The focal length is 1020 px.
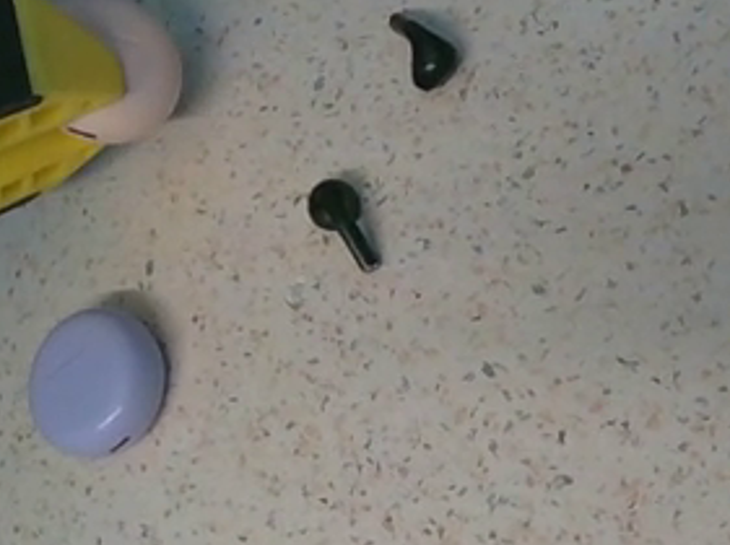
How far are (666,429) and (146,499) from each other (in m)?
0.173

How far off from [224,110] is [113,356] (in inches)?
3.64

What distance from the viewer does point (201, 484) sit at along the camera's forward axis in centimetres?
32.4

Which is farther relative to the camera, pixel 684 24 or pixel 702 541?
pixel 684 24

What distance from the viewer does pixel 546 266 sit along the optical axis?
0.282 metres

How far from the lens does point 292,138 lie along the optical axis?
344 millimetres

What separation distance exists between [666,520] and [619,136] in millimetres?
107

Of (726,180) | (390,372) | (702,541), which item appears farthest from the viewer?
(390,372)

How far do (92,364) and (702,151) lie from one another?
19.9cm

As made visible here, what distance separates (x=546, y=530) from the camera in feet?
0.851

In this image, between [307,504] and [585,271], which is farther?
[307,504]

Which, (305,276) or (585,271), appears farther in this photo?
(305,276)

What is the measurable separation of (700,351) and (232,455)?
5.86 inches

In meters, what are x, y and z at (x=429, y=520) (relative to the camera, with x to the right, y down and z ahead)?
(0.018, 0.069, 0.279)

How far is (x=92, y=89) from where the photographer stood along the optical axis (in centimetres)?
32.5

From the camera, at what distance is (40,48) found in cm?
30.9

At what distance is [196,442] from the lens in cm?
33.0

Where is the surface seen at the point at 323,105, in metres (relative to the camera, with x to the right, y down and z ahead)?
(-0.012, -0.053, 0.341)

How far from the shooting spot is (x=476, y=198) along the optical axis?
0.985 feet

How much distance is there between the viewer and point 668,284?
261 millimetres

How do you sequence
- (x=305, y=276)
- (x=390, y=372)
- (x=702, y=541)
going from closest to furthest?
(x=702, y=541)
(x=390, y=372)
(x=305, y=276)

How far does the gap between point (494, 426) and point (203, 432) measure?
10.2 centimetres

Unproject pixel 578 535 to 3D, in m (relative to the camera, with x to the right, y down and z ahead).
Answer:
(0.055, 0.068, 0.254)
